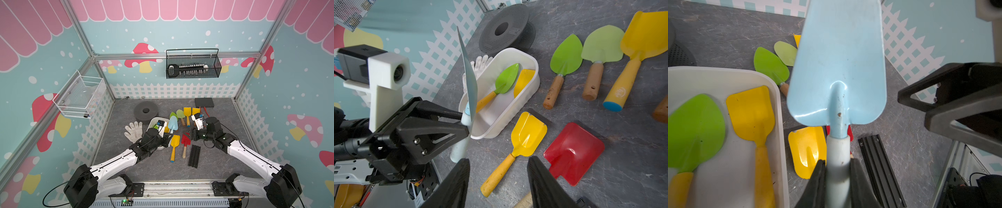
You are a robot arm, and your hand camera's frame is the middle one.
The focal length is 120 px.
Tell me whether the jaws would still fall short of the green shovel at (506, 77) once pushed 0.2 metres along their axis. Answer yes or no. Answer: yes
In this picture, the green shovel at (506, 77) is left of the gripper or right? Answer: right
How far is the red shovel at (573, 153) laterally from where the fingertips are? Answer: 0.141 metres to the right
